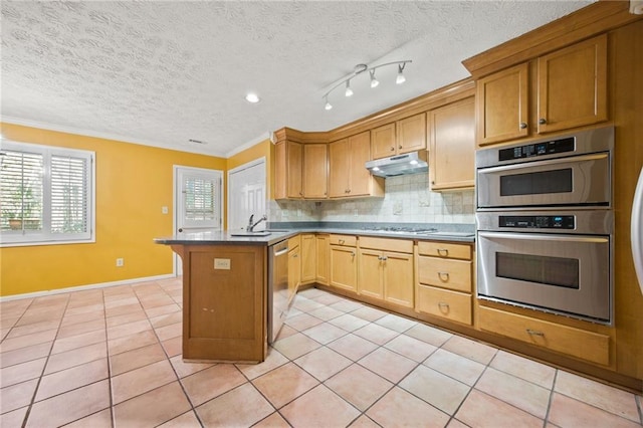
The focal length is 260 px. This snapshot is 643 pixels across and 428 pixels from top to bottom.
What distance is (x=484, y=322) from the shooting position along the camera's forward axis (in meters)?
2.06

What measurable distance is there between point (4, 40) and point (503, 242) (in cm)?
399

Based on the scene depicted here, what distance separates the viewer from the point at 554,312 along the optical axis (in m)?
1.75

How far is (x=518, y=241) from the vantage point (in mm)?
1893

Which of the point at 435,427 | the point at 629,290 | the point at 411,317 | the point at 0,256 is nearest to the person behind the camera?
the point at 435,427

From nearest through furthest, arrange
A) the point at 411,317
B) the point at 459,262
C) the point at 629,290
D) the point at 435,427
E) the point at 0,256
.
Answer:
the point at 435,427
the point at 629,290
the point at 459,262
the point at 411,317
the point at 0,256

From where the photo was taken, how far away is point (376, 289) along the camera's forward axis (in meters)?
2.91

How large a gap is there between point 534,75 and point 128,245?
17.6 ft

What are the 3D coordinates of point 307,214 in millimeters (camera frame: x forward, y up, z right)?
(4359, -9, -232)

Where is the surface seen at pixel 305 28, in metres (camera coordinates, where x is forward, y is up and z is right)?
(1.75, 1.27, -0.11)

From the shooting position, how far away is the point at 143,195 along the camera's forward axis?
13.8 ft

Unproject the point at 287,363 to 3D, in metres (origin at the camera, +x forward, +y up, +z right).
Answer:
(1.85, -1.08, -0.24)

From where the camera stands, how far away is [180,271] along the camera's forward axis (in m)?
4.62

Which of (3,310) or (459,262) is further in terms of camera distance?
(3,310)

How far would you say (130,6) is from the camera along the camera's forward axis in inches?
61.9

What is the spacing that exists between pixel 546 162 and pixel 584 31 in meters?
0.83

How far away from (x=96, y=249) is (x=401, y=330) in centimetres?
439

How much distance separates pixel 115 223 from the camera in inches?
156

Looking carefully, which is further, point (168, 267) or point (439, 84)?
point (168, 267)

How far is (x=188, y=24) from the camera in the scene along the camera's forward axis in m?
1.72

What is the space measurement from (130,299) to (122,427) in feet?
8.26

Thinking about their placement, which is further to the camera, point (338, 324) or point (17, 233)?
point (17, 233)

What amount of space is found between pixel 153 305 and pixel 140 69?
257 centimetres
